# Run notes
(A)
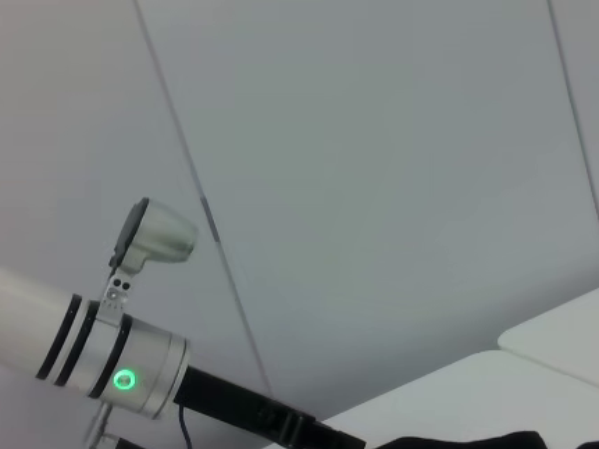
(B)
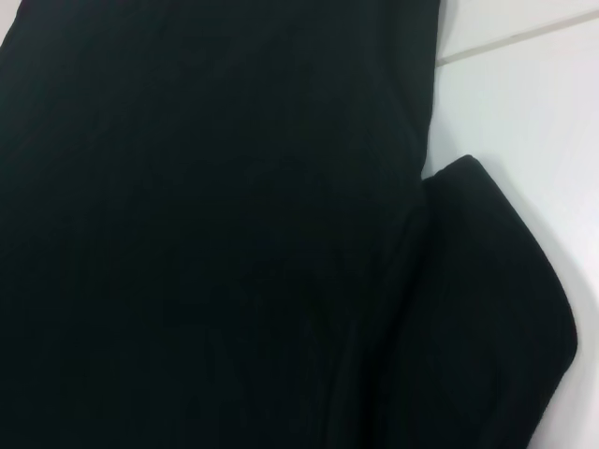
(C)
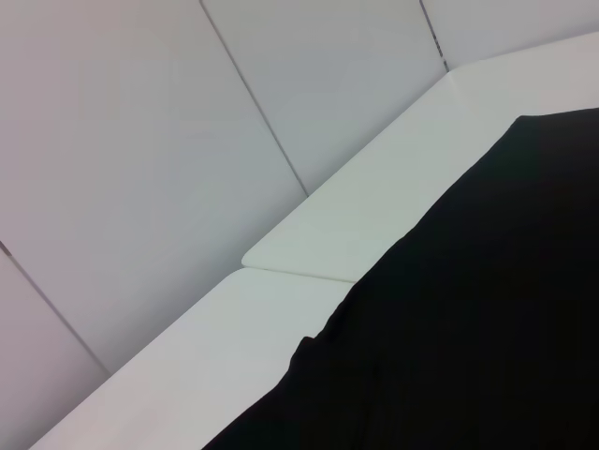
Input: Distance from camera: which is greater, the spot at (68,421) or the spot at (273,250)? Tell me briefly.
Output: The spot at (273,250) is further away.
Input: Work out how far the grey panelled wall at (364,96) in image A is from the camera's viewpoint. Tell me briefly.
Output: Depth: 0.802 metres.
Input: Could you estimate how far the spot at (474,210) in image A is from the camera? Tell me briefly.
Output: Estimated at 0.851 metres.
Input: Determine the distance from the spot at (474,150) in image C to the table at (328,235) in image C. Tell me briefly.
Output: Estimated: 0.214 metres.
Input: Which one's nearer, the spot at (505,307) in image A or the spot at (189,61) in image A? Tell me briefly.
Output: The spot at (189,61) in image A is the nearer one.
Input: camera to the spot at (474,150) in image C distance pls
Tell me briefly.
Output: Roughly 0.727 metres.
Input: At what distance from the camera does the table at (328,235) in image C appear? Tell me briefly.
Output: Its depth is about 0.729 metres.
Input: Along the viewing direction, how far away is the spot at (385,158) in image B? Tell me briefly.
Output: Maybe 0.295 metres.
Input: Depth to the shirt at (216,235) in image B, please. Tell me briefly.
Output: The camera is 0.326 metres from the shirt at (216,235) in image B.
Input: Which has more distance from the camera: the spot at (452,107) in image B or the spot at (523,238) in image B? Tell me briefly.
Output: The spot at (452,107) in image B is the farther one.
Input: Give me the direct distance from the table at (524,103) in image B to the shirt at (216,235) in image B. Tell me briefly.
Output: Roughly 0.177 metres in a straight line.
